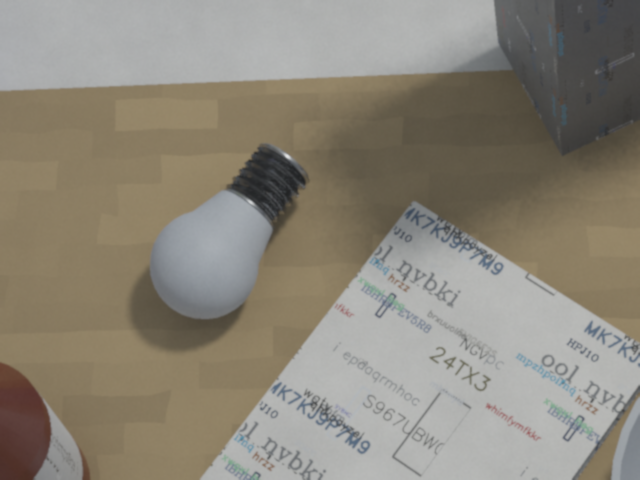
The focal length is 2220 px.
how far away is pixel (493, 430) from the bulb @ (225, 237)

12.7 centimeters

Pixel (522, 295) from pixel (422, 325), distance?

4.1 centimeters

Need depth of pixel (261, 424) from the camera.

86.1 centimeters

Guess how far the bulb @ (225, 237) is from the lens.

86.1 centimeters

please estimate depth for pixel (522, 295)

86.8 centimeters

